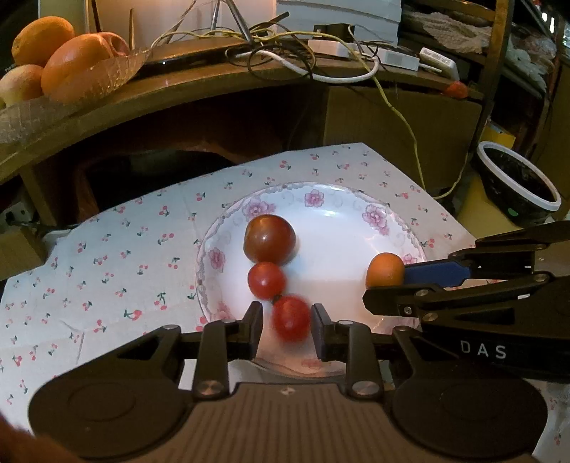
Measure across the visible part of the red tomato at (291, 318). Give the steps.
Physical span: about 3.0 cm
Opposite edges: (291, 295), (291, 342)
Apparent span = 342 - 295 = 47 px
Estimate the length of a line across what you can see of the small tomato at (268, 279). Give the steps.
Physical span: about 2.7 cm
Opposite edges: (250, 290), (283, 272)
Apparent span = sqrt((283 - 250)^2 + (290 - 272)^2) = 38 px
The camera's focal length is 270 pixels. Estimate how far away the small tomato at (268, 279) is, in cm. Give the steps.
Distance = focal length * physical span / apparent span = 270 * 2.7 / 38 = 19.2 cm
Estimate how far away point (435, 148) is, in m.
0.451
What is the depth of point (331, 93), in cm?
31.2
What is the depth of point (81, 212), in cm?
27.6
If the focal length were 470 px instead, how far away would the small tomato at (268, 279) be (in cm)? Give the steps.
Distance = focal length * physical span / apparent span = 470 * 2.7 / 38 = 33.4 cm
